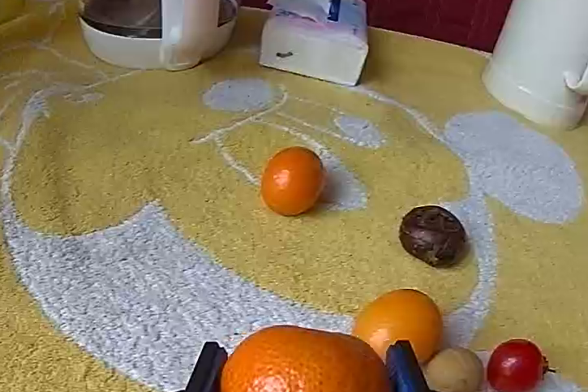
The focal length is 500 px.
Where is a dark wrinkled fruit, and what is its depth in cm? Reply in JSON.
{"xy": [434, 236], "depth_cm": 27.8}
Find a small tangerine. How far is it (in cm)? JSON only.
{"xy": [292, 179], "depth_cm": 28.0}
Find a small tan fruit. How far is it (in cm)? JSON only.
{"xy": [456, 372], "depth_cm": 21.0}
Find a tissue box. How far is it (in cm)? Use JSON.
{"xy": [316, 33], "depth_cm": 41.0}
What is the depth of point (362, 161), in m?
0.34
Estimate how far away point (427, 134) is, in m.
0.39
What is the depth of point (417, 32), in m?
0.92
